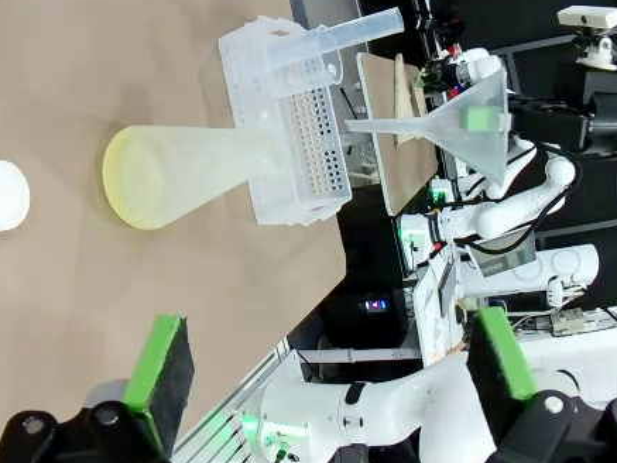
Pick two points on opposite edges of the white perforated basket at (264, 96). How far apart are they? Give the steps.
True size ≈ 28.9 cm
Edges: (268, 18), (310, 222)
Size in pixels = sqrt((310 - 268)^2 + (222 - 18)^2) = 208 px
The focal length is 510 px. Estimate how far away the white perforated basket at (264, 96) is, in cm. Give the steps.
Distance from the camera = focal length * true size / size in pixels = 510 * 28.9 / 208 = 70.9 cm
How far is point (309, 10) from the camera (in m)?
3.596
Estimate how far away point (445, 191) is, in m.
2.566
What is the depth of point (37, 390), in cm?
33.0
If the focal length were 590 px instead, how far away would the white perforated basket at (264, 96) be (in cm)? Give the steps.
Distance from the camera = focal length * true size / size in pixels = 590 * 28.9 / 208 = 82.0 cm
